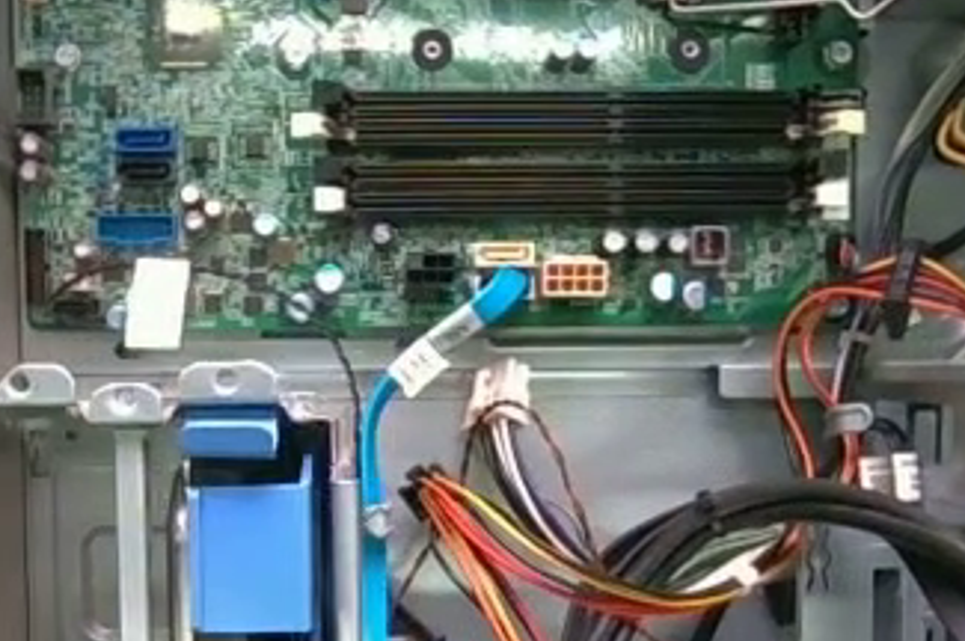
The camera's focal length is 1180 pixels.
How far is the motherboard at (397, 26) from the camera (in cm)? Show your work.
Actual size ≈ 24.3 cm
Edges: (19, 26), (859, 26)
Size in pixels = 859 - 19 = 840 px
Distance from the camera = focal length · actual size / size in pixels = 1180 · 24.3 / 840 = 34.1 cm
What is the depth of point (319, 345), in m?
0.35
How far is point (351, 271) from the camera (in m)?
0.34
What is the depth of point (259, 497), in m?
0.21
